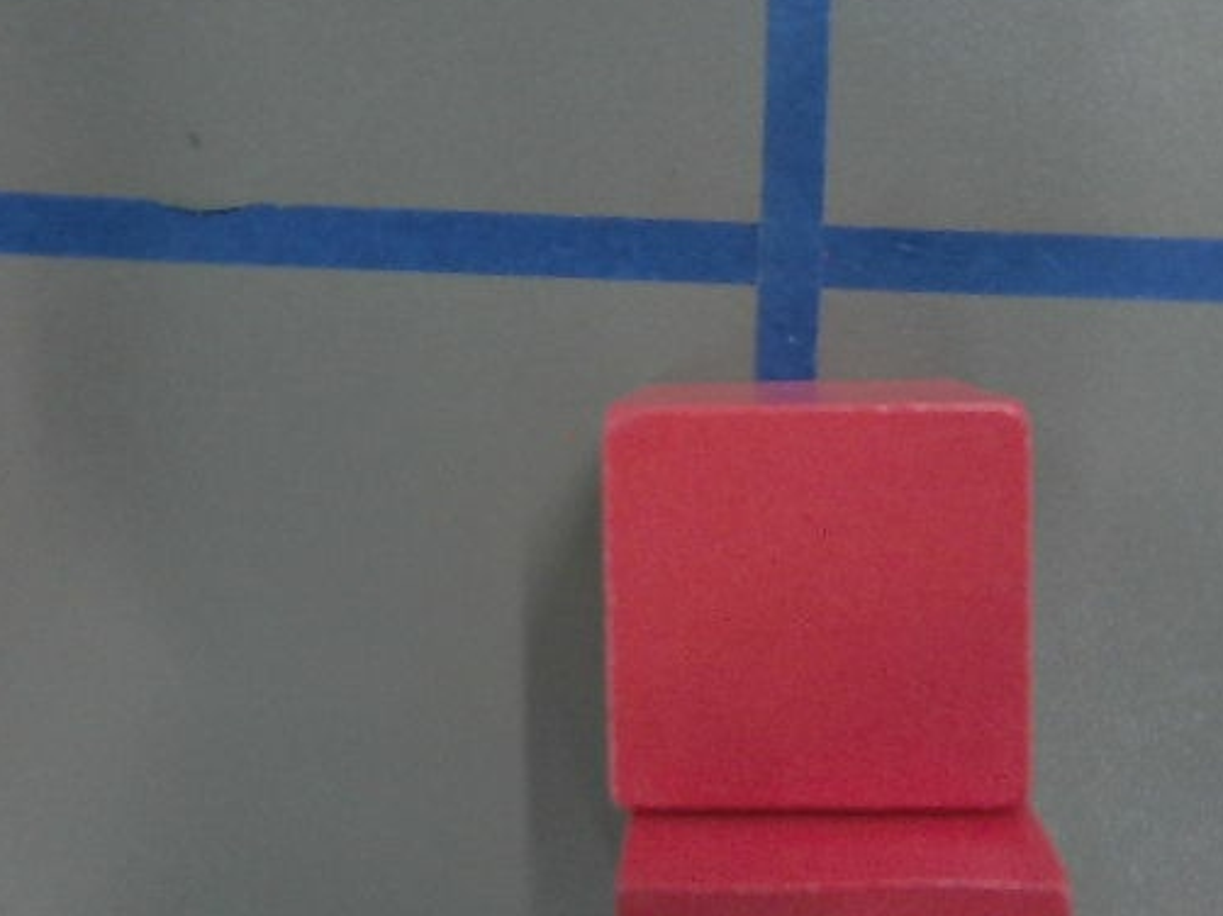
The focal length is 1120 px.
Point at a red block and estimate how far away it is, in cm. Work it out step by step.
Position in the image: (819, 542)
Edge pixels: (607, 596), (1029, 596)
Span in the image = 1029 - 607 = 422 px
Actual span ~ 5.1 cm
Depth = focal length * actual span / span in the image = 1120 * 5.1 / 422 = 13.5 cm
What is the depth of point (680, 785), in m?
0.139
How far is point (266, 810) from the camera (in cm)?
19.0
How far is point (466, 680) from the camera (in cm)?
18.7
